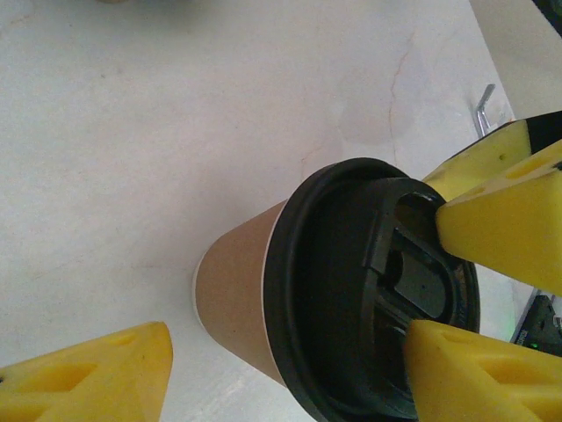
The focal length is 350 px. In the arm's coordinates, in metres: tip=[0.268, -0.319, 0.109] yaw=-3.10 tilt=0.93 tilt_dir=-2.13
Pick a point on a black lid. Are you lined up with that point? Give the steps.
Black lid: pixel (357, 264)
Where the gripper would land, going straight down: (287, 339)
Gap right in the picture ≈ 0.005 m
Gap up in the picture ≈ 0.019 m
Picture right, in the arm's axes = (cos(yaw), sin(yaw)) = (cos(-3.10), sin(-3.10)) = (-0.999, -0.042)
Picture up, in the arm's axes = (-sin(yaw), cos(yaw)) = (0.042, -0.999)
Move = gap right * picture right + gap up * picture up = 0.005 * (-0.999, -0.042) + 0.019 * (0.042, -0.999) = (-0.004, -0.019) m
New position = tip + move = (0.268, -0.319) + (-0.004, -0.019) = (0.264, -0.338) m
Length of the move = sqrt((-0.004)^2 + (-0.019)^2) = 0.019 m
Lined up (within 0.02 m)? 0.019 < 0.02, so yes
